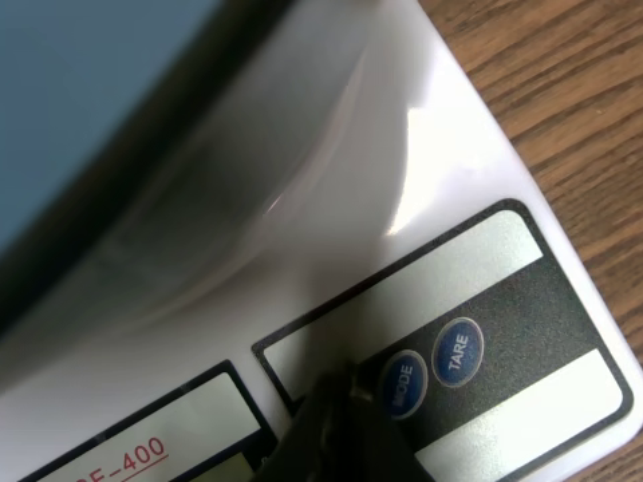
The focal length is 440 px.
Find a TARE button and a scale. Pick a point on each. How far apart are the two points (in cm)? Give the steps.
TARE button: at (460, 343), depth ≈ 9.7 cm
Scale: at (460, 308), depth ≈ 9.7 cm
Gap across the image ≈ 0.8 cm
Depth gap = 9.7 − 9.7 = 0.0 cm
Total distance = √(gap across the image² + depth gap²) = √(0.8² + 0.0²) = 0.8 cm
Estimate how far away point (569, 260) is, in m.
0.10
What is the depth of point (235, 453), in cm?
9.8
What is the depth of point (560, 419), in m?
0.10
